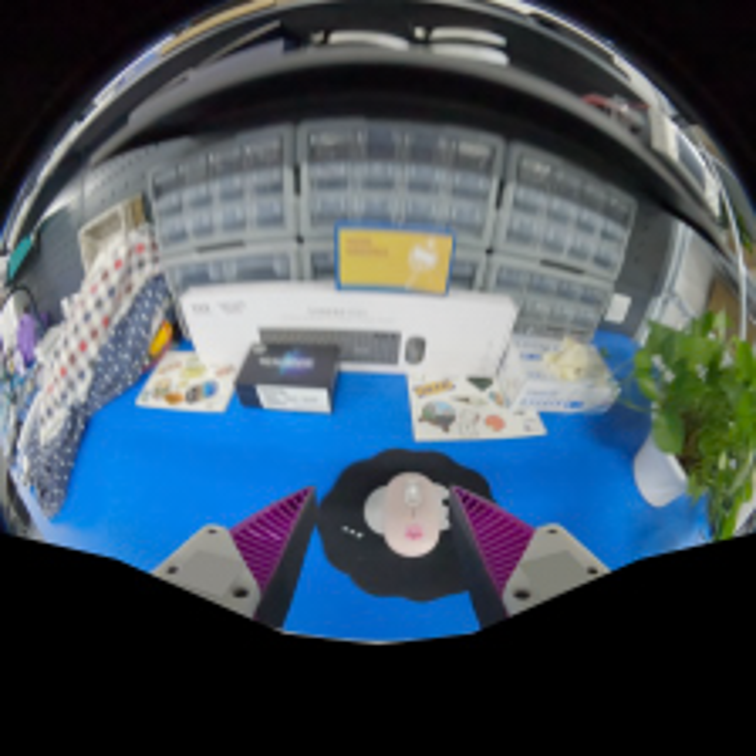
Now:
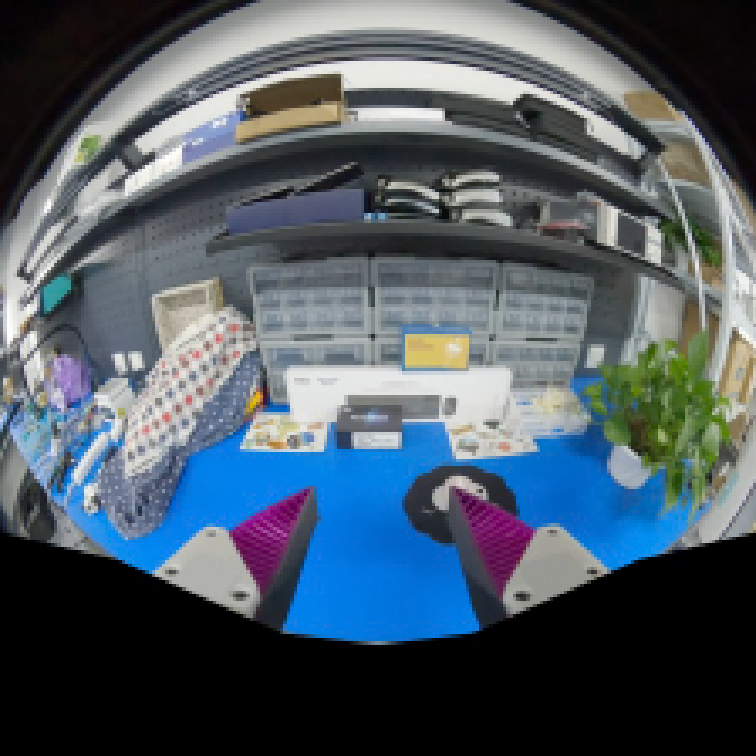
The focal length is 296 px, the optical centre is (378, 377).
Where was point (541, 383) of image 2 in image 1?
[554, 329]
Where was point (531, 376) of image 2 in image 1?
[540, 317]
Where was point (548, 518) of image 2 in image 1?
hidden
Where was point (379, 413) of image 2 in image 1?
[301, 356]
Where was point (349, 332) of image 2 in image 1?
[266, 235]
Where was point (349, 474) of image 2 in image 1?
[247, 451]
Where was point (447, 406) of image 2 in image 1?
[411, 350]
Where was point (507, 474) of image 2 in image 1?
[495, 471]
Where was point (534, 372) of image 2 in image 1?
[546, 313]
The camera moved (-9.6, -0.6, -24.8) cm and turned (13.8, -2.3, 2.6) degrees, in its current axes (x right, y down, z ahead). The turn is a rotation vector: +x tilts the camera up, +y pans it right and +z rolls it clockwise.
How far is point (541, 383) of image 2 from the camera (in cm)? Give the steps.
In image 1: (554, 329)
Lens distortion: too large to triangulate
Depth ≈ 74.0 cm
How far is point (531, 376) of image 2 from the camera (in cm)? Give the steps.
In image 1: (540, 317)
Lens distortion: too large to triangulate
Depth ≈ 73.1 cm
